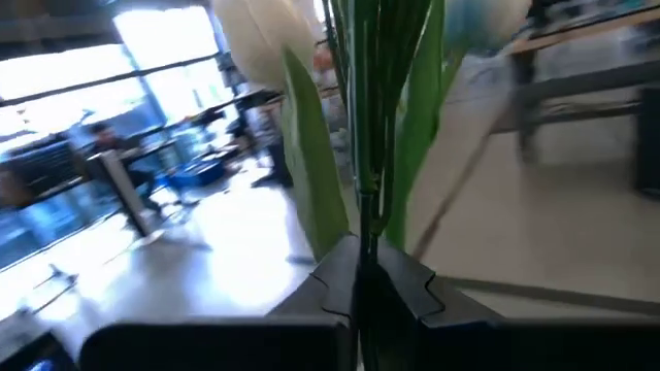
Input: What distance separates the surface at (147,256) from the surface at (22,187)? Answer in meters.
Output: A straight line from the surface at (147,256) to the surface at (22,187) would be 1.02 meters long.
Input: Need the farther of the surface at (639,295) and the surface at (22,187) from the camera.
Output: Of the two, the surface at (639,295) and the surface at (22,187), the farther is the surface at (22,187).
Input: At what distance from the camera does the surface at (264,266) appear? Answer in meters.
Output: In camera coordinates, the surface at (264,266) has a depth of 2.13 meters.
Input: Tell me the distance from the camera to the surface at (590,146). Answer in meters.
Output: The camera's distance to the surface at (590,146) comes out to 2.23 meters.
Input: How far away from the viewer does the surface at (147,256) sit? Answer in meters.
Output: In this image, the depth of the surface at (147,256) is roughly 2.77 meters.
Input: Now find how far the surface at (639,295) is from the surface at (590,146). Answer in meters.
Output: A string stretched from the surface at (590,146) to the surface at (639,295) would measure 1.39 meters.
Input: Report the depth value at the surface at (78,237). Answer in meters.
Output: The distance from the camera to the surface at (78,237) is 3.33 meters.
